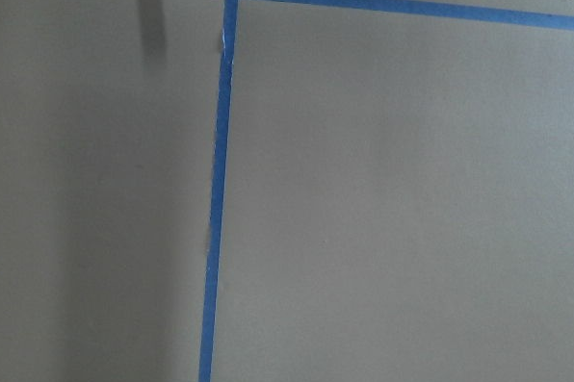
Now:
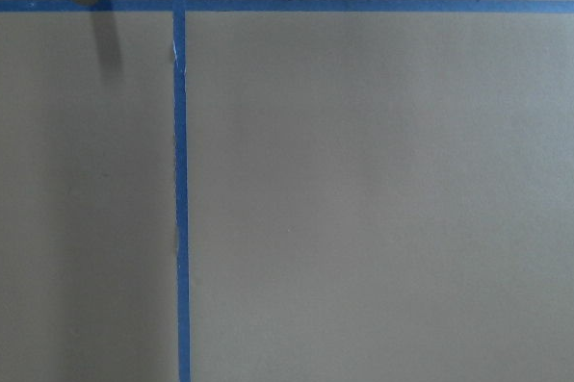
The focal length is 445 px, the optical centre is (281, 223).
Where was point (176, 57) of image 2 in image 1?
[224, 47]
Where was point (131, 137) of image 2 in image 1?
[169, 128]
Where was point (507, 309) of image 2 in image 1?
[541, 340]
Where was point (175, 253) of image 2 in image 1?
[206, 254]
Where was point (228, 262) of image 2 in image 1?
[260, 268]
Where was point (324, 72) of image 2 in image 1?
[379, 77]
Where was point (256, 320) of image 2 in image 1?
[283, 330]
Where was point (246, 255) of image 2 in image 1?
[279, 262]
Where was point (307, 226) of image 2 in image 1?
[346, 238]
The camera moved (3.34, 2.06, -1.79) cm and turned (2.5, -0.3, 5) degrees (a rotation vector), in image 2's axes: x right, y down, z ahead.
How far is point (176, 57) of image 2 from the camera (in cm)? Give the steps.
In image 1: (224, 47)
Lens distortion: small
Without the rotation = (224, 47) rotated by (-2.5, 0.3, -5) degrees = (213, 75)
Parallax in x = 213 - 176 = 37 px
Pixels from centre = 213 - 281 = -68 px
Depth = (focal length · move right - pixels from centre · move ahead) / parallax = (445 · 3.34 - (-68) · (-1.79)) / 37 = (1486.3 - 121.72) / 37 = 1364.58 / 37 = 36.9 cm
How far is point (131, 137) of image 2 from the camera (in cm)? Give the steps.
In image 1: (169, 128)
Lens distortion: small
Without the rotation = (169, 128) rotated by (-2.5, 0.3, -5) degrees = (165, 158)
Parallax in x = 165 - 131 = 34 px
Pixels from centre = 165 - 281 = -116 px
Depth = (focal length · move right - pixels from centre · move ahead) / parallax = (445 · 3.34 - (-116) · (-1.79)) / 34 = (1486.3 - 207.64) / 34 = 1278.66 / 34 = 37.6 cm
